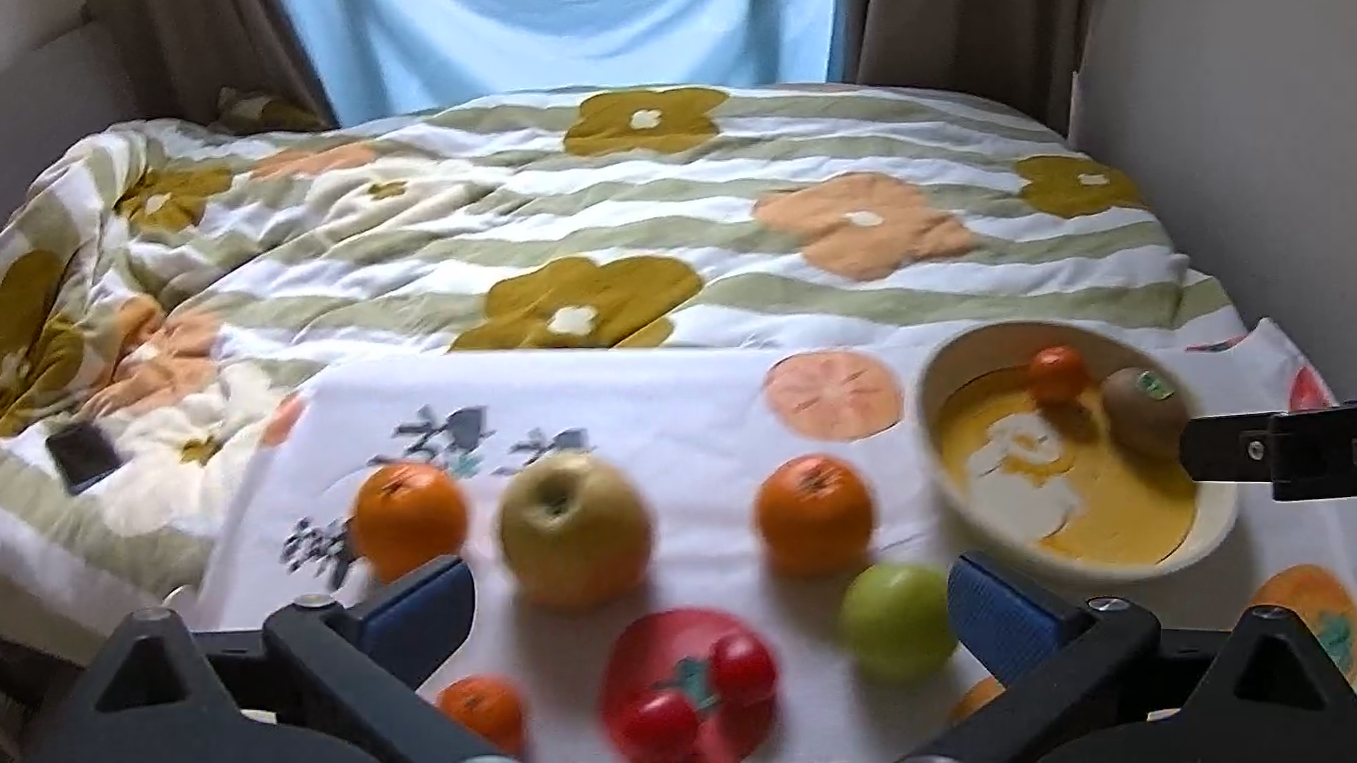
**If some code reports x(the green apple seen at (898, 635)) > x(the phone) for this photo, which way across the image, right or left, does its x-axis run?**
right

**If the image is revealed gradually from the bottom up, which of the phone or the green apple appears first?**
the green apple

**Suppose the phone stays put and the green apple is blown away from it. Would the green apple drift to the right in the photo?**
yes

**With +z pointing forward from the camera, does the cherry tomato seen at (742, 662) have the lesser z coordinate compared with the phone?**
yes

